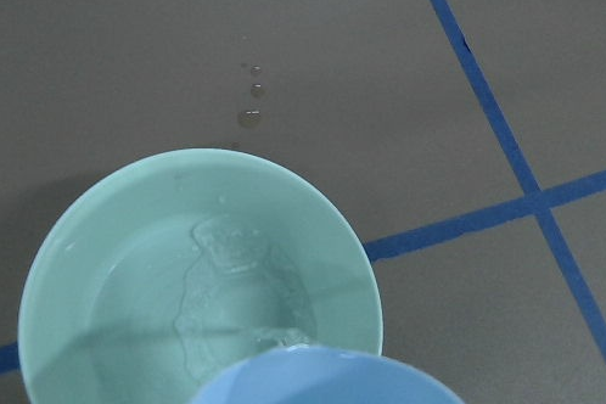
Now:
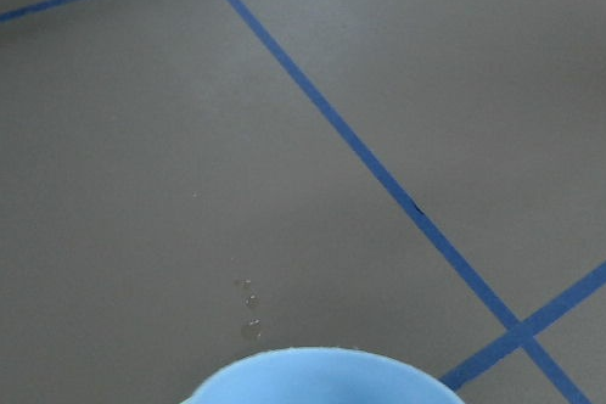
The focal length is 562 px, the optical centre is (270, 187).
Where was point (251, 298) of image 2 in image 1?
[256, 85]
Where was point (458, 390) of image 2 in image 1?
[457, 237]
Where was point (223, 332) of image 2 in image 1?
[216, 112]
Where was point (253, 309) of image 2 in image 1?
[256, 97]
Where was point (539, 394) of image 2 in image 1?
[538, 265]
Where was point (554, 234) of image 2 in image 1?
[603, 113]
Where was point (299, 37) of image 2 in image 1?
out of view
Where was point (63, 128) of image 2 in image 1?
out of view
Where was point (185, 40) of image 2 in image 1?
out of view
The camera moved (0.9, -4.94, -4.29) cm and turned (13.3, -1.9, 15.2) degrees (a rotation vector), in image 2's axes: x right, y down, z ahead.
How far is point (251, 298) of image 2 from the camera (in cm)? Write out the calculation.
Match in image 1: (256, 85)
Lens distortion: small
Without the rotation = (256, 85) rotated by (-13.3, 1.9, -15.2) degrees = (266, 220)
Disparity in y = 220 - 298 = -78 px
Pixels from centre = 220 - 187 = 33 px
Depth = (focal length × move down - pixels from centre × move ahead) / disparity = (562 × (-4.94) - 33 × (-4.29)) / (-78) = (-2776.28 - (-141.57)) / (-78) = -2634.71 / (-78) = 33.8 cm
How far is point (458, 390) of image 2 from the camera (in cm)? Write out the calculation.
Match in image 1: (457, 237)
Lens distortion: small
Without the rotation = (457, 237) rotated by (-13.3, 1.9, -15.2) degrees = (510, 316)
Disparity in y = 316 - 390 = -74 px
Pixels from centre = 316 - 187 = 129 px
Depth = (focal length × move down - pixels from centre × move ahead) / disparity = (562 × (-4.94) - 129 × (-4.29)) / (-74) = (-2776.28 - (-553.41)) / (-74) = -2222.87 / (-74) = 30.0 cm
